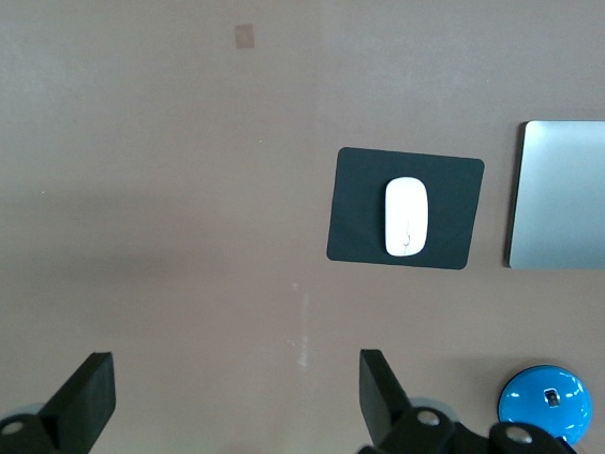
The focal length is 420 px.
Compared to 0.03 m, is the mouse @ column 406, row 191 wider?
yes
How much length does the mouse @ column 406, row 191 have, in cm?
10.9 cm
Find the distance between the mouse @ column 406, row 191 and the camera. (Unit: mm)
565 mm
